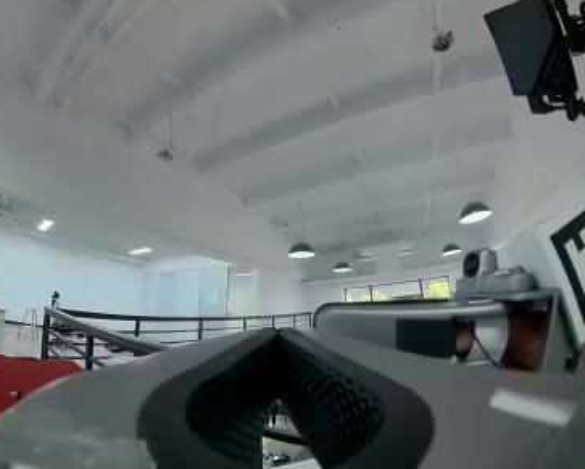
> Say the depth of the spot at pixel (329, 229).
21.4 ft
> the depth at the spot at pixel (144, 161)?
10.2 ft
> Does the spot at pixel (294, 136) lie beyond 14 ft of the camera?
No
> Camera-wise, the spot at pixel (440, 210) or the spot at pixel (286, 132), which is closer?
The spot at pixel (286, 132)
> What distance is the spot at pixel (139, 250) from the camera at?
19.0 ft
